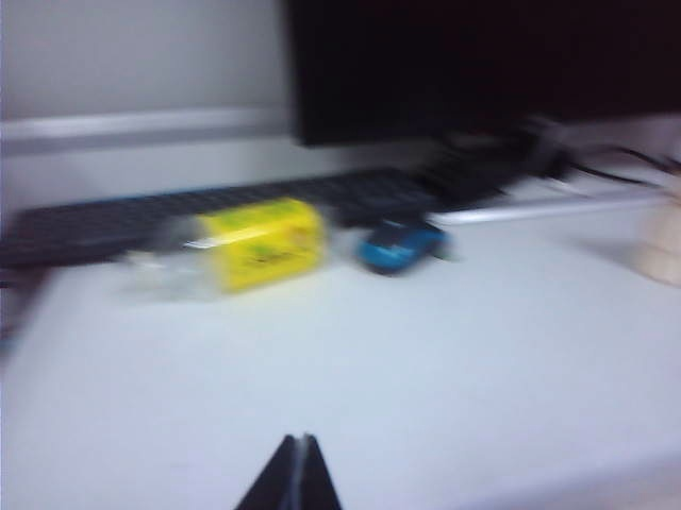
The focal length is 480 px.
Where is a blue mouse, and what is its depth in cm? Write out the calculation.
Pixel: (398, 243)
Endpoints: (359, 247), (444, 247)
Span in the image = 444 - 359 = 85 px
True span ≈ 7.9 cm
Distance = focal length · true span / span in the image = 480 · 7.9 / 85 = 44.6 cm
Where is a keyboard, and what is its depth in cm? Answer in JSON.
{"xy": [83, 233], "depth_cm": 46.4}
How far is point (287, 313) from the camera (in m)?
0.368
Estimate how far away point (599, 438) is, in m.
0.255
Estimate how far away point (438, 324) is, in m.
0.351
